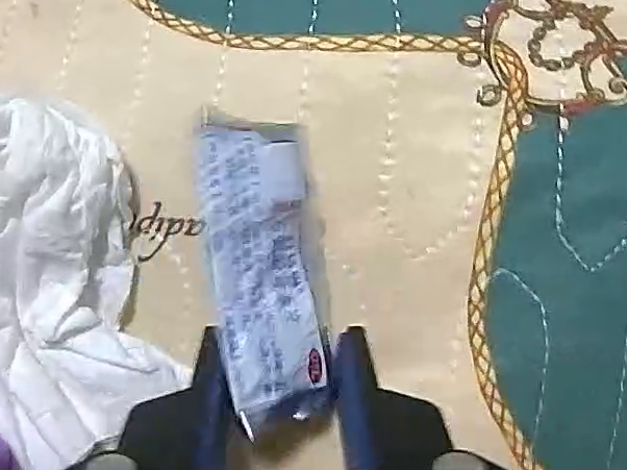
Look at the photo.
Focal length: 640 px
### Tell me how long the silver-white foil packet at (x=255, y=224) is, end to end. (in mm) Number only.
61

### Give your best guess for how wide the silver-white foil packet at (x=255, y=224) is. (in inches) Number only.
0.8

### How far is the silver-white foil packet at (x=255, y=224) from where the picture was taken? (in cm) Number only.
12.5

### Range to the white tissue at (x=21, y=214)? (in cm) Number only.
12.2

